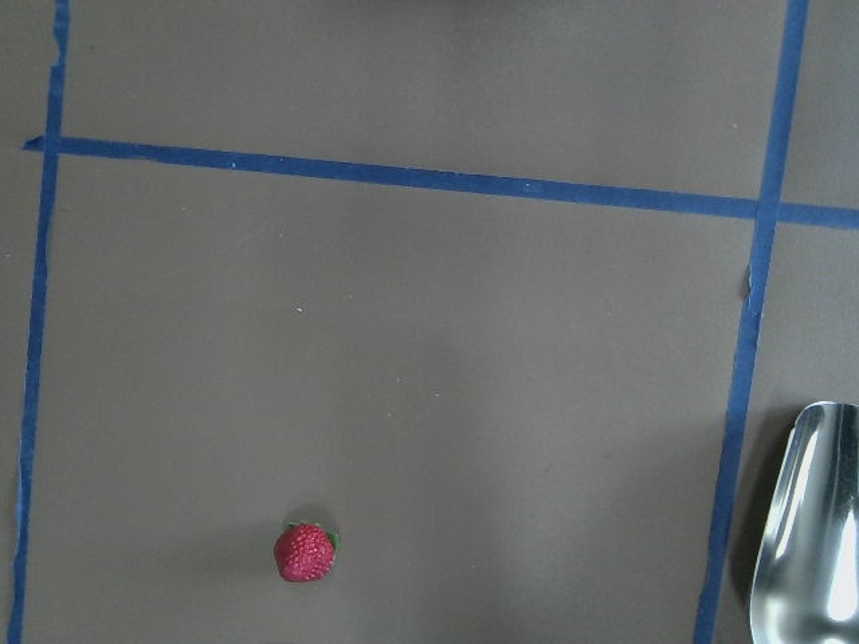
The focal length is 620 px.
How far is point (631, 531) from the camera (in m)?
0.333
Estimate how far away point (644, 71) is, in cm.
32.0
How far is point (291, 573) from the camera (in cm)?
32.5
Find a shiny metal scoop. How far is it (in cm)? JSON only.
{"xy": [807, 570], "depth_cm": 30.9}
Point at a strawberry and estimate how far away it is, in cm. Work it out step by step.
Pixel: (305, 549)
Edge pixels: (274, 552), (334, 552)
Apparent span = 334 − 274 = 60 px
True span ≈ 3.2 cm
Distance from the camera = focal length × true span / apparent span = 620 × 3.2 / 60 = 33.1 cm
